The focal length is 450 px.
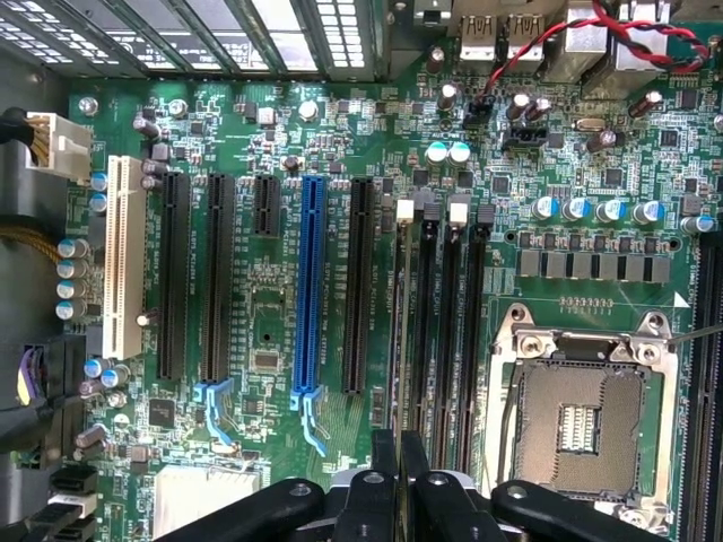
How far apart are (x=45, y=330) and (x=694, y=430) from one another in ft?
0.936

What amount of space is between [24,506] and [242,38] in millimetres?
222

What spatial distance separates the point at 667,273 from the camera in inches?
7.03

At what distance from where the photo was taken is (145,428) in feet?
0.668

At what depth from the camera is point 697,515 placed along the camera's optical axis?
0.185 meters

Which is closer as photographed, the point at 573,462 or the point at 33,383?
the point at 33,383

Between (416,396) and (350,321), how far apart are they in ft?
0.143

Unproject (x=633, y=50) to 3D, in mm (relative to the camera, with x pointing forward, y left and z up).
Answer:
(151, -93, 77)

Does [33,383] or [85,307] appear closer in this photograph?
[33,383]

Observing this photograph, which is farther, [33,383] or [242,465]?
[242,465]

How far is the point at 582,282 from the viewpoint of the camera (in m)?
0.187

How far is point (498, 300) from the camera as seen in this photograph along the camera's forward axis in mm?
190

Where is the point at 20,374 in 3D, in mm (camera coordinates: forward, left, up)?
(171, 132, -38)

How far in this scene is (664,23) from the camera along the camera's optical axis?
0.153 m

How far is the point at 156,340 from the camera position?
0.661ft

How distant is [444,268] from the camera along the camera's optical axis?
0.189 metres

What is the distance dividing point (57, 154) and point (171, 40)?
0.220 ft

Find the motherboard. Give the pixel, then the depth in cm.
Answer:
(266, 300), 19.8 cm
